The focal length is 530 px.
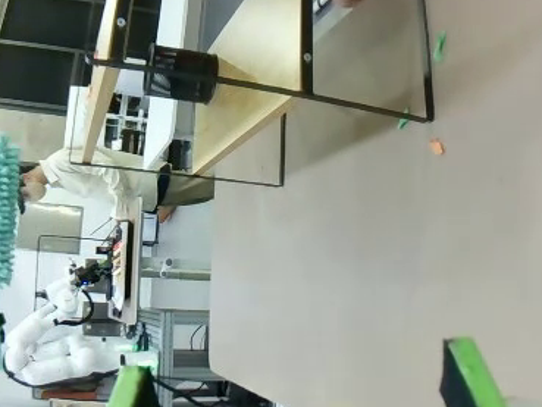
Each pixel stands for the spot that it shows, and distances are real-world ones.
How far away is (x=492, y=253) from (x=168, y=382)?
214.0cm

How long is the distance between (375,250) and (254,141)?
1.588ft

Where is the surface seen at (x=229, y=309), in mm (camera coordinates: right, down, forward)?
(-89, 226, 1111)

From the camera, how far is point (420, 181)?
0.56 m

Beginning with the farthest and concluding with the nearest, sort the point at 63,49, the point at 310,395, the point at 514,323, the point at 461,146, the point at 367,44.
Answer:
1. the point at 63,49
2. the point at 310,395
3. the point at 367,44
4. the point at 461,146
5. the point at 514,323

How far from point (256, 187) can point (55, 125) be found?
18.253 ft

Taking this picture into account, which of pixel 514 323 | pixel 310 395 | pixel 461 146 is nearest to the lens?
pixel 514 323

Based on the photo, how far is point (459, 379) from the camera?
116 millimetres

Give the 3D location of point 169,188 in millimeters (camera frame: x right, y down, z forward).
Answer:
(-552, -79, 2829)

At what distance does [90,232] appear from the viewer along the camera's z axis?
6.12 meters

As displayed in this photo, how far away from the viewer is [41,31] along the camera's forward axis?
5.37 metres

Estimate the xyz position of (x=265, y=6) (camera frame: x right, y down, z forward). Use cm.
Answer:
(-0.8, -23.6, 60.3)

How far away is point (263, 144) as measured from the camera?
3.293 feet

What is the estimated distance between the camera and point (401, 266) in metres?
0.58

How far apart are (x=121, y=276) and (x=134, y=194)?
17.16 inches

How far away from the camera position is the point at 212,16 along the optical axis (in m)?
2.79

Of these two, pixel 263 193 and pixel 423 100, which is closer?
pixel 423 100

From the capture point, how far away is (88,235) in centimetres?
611.4

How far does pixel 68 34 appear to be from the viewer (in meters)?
5.50

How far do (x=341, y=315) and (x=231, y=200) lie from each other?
0.53 meters

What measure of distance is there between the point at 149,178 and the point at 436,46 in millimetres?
2333

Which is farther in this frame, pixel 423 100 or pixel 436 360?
pixel 423 100

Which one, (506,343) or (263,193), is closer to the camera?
(506,343)
